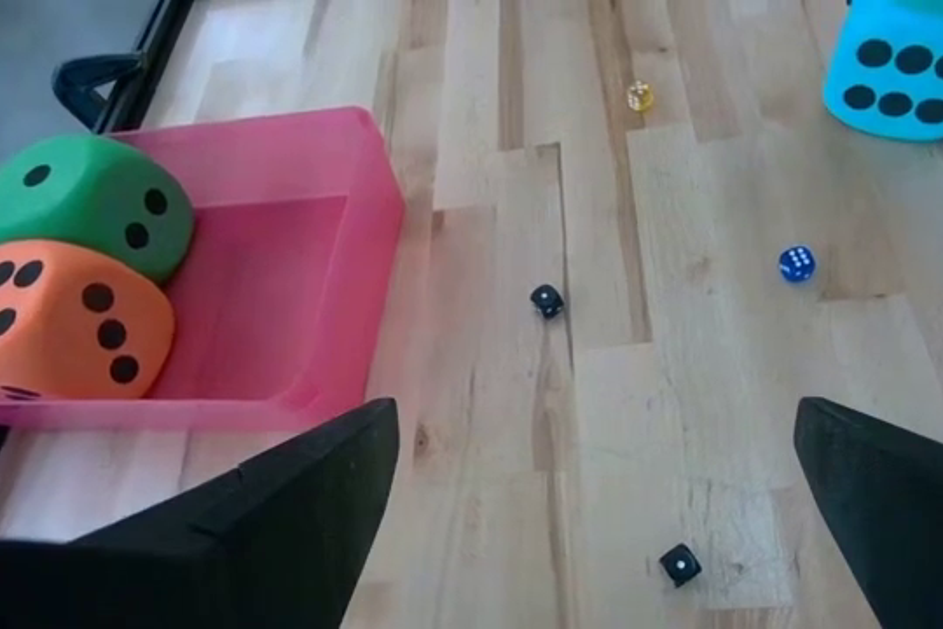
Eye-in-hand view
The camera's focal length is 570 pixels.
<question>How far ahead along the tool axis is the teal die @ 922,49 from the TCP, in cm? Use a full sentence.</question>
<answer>Ignoring sideways offset, the teal die @ 922,49 is ahead of the fingertips along the approach axis by 22.1 centimeters.</answer>
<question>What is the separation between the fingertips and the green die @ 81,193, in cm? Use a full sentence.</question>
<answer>Measured at the fingertips, my distance to the green die @ 81,193 is 36.8 centimeters.</answer>
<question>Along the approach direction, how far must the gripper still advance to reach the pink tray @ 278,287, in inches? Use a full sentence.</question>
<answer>Moving straight along its axis, the tool tip reaches the level of the pink tray @ 278,287 after 10.0 inches.</answer>
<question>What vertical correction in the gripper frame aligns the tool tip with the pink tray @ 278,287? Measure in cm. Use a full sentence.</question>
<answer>In the gripper's frame, the vertical correction needed to align with the pink tray @ 278,287 is 4.9 centimeters down.</answer>
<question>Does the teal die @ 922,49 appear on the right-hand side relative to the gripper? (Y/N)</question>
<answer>Y</answer>
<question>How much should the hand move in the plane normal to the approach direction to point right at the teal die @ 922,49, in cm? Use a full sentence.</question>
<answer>Aligning the claw with the teal die @ 922,49 in gripper coordinates takes 18.0 centimeters to the right and 8.8 centimeters up.</answer>
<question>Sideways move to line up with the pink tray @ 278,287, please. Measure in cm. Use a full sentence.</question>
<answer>Centering the tool tip on the pink tray @ 278,287 calls for a sideways translation of 18.7 centimeters to the left.</answer>
